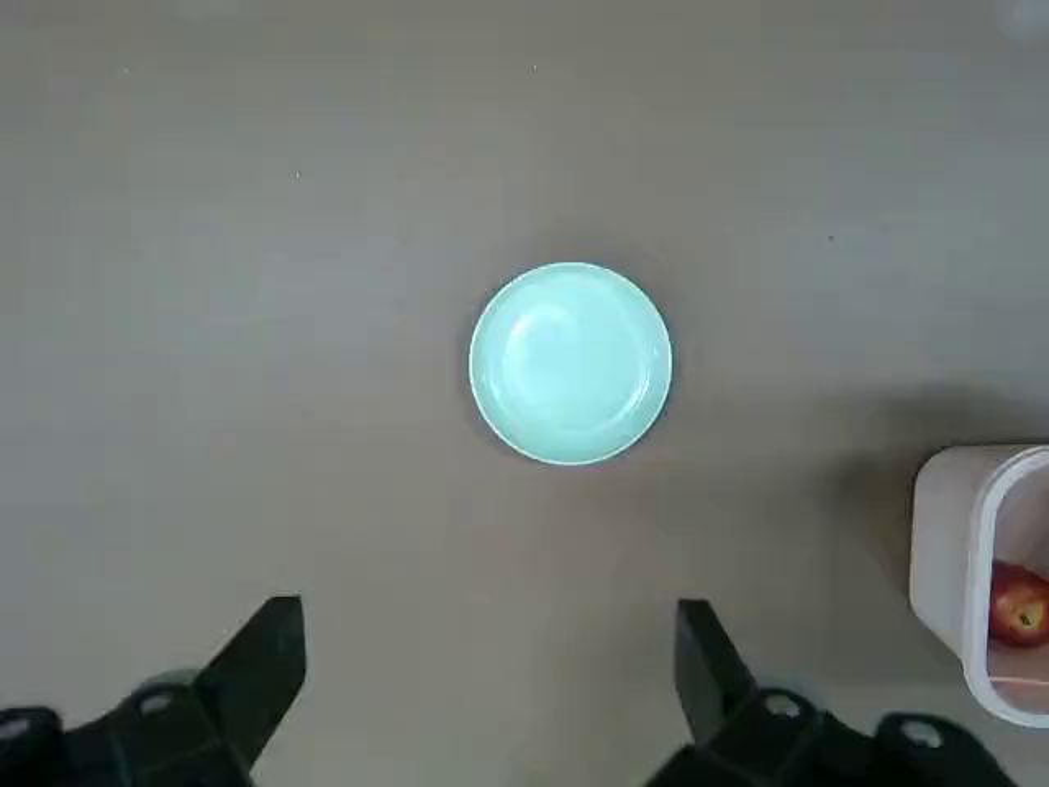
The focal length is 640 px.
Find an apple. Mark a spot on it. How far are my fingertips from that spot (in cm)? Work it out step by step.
Where the fingertips would meet: at (493, 609), depth ≈ 15.6 cm
Apple: at (1018, 589), depth ≈ 59.6 cm
Ahead = object depth − fingertip depth = 59.6 − 15.6 = 44.0 cm
Right of the fingertips ≈ 47.3 cm
Down from the fingertips ≈ 12.6 cm
Distance = √(ahead² + right² + down²) = √(44.0² + 47.3² + 12.6²) = 65.8 cm
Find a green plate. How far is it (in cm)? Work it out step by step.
Position in the image: (569, 348)
Edge pixels: (469, 363), (671, 363)
Size in pixels = 671 − 469 = 202 px
Real size ≈ 20.0 cm
Distance from the camera = focal length × real size / size in pixels = 640 × 20.0 / 202 = 63.4 cm
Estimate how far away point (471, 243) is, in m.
0.64
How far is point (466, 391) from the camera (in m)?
0.66
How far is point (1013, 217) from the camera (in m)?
0.62
